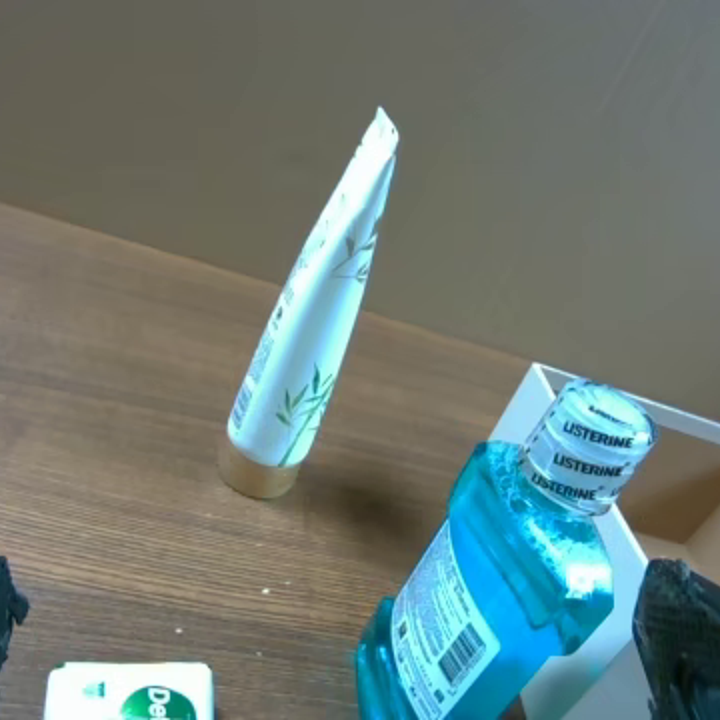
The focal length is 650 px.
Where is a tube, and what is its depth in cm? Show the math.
Location: (283, 397)
Edge pixels: (243, 493), (393, 129)
Span in the image = sqrt((393 - 243)^2 + (493 - 129)^2) = 394 px
True span: about 20.7 cm
Depth = focal length * true span / span in the image = 650 * 20.7 / 394 = 34.1 cm
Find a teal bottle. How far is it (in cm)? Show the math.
Location: (507, 599)
Edge pixels: (442, 524), (601, 621)
Span in the image = sqrt((601 - 442)^2 + (621 - 524)^2) = 186 px
True span: about 6.3 cm
Depth = focal length * true span / span in the image = 650 * 6.3 / 186 = 22.0 cm
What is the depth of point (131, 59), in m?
0.517
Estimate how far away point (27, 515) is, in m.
0.304
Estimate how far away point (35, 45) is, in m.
0.507
